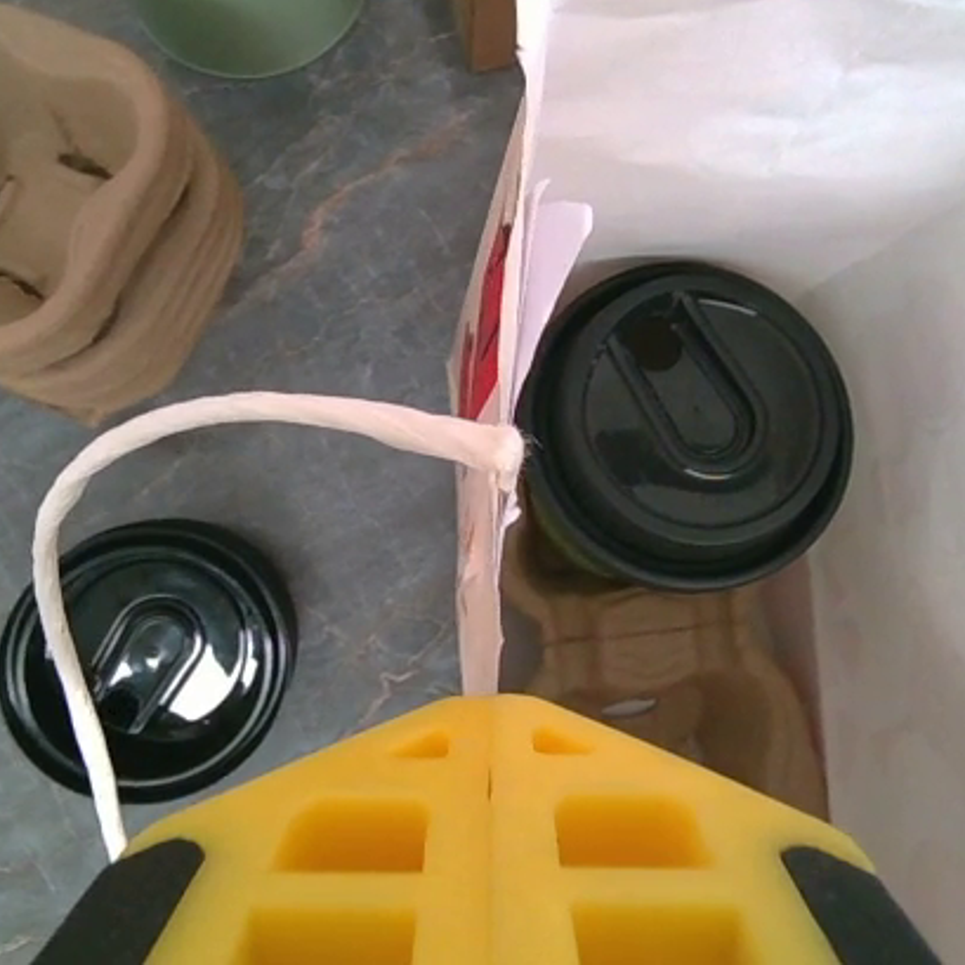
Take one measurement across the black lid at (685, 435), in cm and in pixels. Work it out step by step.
Real size: about 8.3 cm
Edge pixels: (685, 265), (685, 588)
Size in the image = 588 - 265 = 323 px
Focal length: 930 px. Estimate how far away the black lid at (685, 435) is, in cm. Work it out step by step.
Distance from the camera = focal length * real size / size in the image = 930 * 8.3 / 323 = 23.9 cm
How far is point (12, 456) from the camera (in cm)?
36.6
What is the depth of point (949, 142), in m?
0.189
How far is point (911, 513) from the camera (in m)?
0.245
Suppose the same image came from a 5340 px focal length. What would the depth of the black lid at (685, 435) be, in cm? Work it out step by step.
Distance from the camera = focal length * real size / size in the image = 5340 * 8.3 / 323 = 137.2 cm
